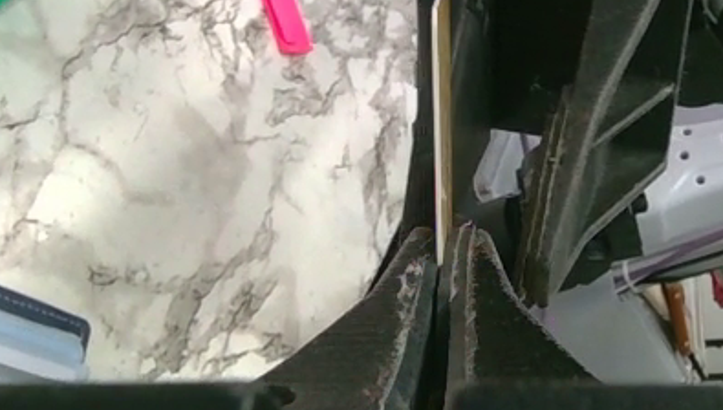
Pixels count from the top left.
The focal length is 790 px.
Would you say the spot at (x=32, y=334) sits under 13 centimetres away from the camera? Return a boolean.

false

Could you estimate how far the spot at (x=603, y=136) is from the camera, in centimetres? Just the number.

18.1

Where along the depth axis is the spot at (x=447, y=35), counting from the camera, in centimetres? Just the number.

17.4

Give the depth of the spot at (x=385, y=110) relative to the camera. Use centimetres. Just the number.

57.0

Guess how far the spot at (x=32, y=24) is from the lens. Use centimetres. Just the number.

35.2

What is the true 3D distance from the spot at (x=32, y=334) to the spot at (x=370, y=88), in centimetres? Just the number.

31.6

